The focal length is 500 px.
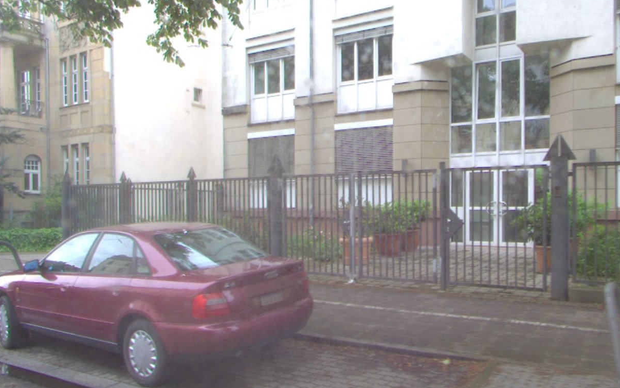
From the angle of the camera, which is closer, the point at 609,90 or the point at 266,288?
the point at 266,288

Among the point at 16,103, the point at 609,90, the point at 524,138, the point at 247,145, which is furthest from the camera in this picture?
the point at 16,103

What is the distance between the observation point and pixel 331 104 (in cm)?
1664

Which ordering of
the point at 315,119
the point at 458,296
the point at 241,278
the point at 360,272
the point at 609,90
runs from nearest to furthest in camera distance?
the point at 241,278 → the point at 458,296 → the point at 360,272 → the point at 609,90 → the point at 315,119

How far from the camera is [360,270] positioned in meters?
10.6

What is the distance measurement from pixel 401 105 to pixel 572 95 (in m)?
4.83

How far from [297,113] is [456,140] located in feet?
17.8

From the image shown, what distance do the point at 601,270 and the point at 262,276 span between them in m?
5.37

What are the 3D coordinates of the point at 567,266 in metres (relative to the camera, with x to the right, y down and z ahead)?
(3.76, 1.01, 6.97)

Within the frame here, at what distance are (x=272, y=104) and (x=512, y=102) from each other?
826 cm

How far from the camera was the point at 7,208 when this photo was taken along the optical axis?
81.9ft

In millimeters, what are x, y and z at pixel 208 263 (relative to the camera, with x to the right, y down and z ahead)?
(-949, 637, 4923)

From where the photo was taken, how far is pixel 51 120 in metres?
26.6

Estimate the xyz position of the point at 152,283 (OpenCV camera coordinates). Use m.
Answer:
(-1.42, 0.79, 4.78)

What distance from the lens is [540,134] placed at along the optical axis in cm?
1590

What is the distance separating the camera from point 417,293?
8035 millimetres

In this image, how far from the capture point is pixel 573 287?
779cm

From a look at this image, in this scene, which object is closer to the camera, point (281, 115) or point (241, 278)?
point (241, 278)

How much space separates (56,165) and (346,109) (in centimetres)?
1672

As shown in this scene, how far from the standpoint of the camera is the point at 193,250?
6458mm

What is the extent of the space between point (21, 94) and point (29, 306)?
26194 mm

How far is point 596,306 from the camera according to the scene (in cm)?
658
